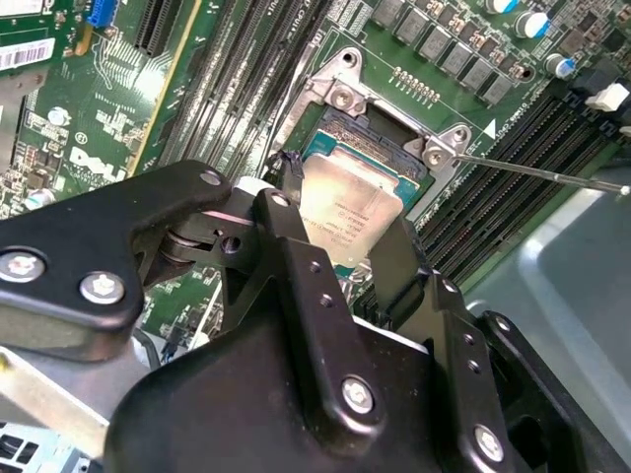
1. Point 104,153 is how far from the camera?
Roughly 6.9 inches.
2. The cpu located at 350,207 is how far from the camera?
Roughly 5.9 inches.
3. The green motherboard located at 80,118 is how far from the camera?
Roughly 6.5 inches.
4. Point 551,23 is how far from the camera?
Roughly 5.6 inches.
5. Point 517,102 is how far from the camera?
Roughly 6.2 inches.
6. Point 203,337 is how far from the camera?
Roughly 8.8 inches.
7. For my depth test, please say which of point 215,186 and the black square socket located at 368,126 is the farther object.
The black square socket located at 368,126 is the farther one.
